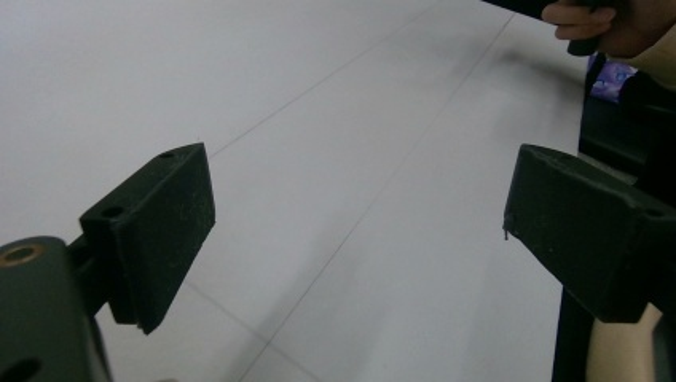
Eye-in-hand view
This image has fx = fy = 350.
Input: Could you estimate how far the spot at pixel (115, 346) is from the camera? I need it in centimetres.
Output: 12.6cm
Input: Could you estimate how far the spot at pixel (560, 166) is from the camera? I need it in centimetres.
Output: 7.8cm
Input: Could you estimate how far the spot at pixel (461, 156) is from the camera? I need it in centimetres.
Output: 24.9cm
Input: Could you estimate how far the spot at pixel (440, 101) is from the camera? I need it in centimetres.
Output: 29.8cm
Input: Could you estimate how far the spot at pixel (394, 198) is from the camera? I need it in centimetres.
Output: 20.8cm
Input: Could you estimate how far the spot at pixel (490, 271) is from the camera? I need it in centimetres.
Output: 18.4cm
